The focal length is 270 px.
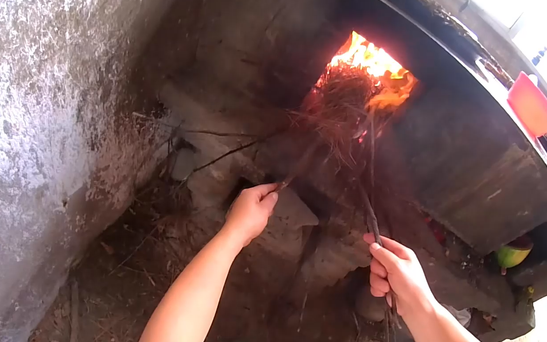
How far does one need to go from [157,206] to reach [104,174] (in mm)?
248

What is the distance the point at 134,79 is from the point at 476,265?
946 mm

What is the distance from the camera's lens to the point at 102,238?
2.203 feet

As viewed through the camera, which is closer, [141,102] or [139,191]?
[141,102]

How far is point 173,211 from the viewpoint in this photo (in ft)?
2.581

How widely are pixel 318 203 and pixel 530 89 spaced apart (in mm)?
641

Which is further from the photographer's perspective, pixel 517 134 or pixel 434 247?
pixel 434 247

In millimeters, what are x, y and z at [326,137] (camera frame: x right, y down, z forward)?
(104, -66, 528)

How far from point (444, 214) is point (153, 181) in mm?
842

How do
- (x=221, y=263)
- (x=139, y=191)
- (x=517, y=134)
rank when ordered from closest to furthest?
(x=221, y=263), (x=517, y=134), (x=139, y=191)

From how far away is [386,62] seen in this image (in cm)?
73.3

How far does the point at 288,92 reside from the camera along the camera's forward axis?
0.590 meters

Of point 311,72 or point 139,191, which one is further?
point 139,191

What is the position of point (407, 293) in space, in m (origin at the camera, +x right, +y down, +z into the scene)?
(0.160, 0.149, 0.275)

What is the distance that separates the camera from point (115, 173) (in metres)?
0.615

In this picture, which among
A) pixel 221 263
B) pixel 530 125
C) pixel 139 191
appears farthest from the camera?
pixel 139 191

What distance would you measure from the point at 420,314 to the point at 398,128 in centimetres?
38.4

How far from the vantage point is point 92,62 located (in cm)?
34.8

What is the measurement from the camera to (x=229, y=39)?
21.56 inches

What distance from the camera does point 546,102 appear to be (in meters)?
0.406

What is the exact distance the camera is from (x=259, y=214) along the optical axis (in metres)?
0.397

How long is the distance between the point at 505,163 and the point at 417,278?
0.373 meters

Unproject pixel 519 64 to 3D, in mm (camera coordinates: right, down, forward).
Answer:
(1537, -718, 1084)
